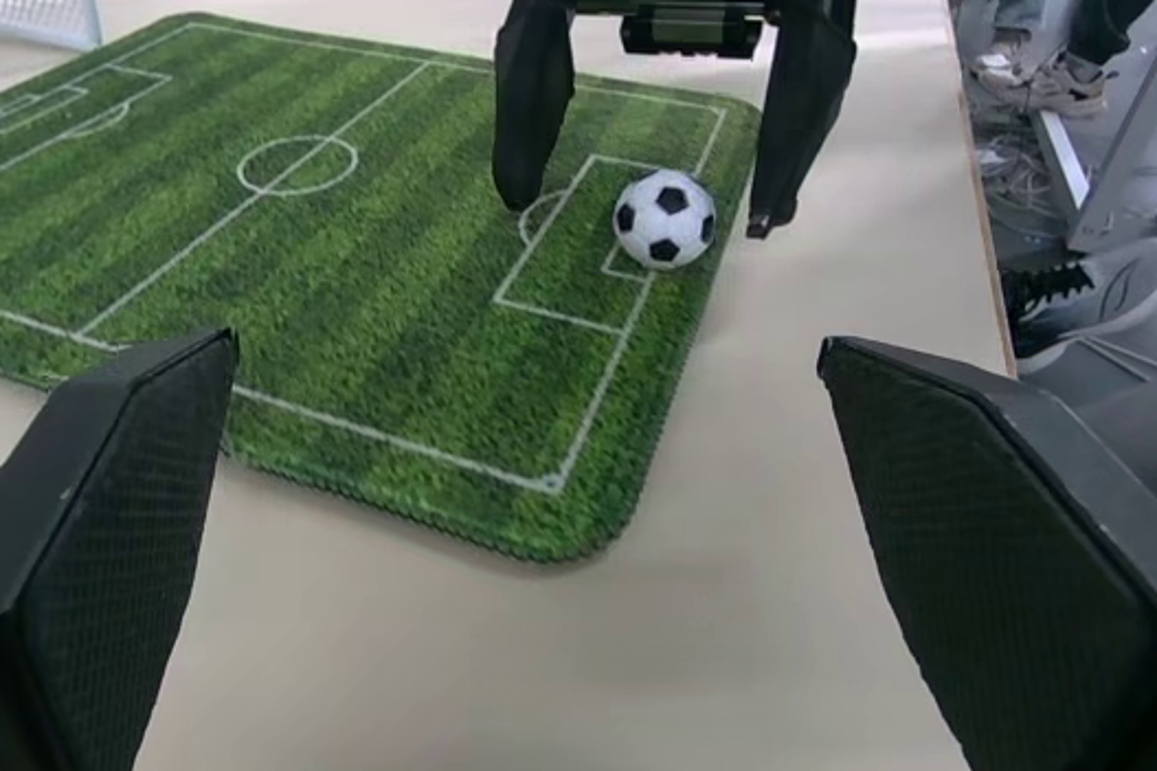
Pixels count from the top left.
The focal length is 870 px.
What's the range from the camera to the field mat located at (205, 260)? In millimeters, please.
204 millimeters.
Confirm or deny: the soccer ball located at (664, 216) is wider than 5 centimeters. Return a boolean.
False
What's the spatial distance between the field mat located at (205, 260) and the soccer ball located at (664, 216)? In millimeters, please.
106 millimeters.
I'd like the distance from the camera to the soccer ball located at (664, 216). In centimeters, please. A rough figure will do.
19 centimeters.
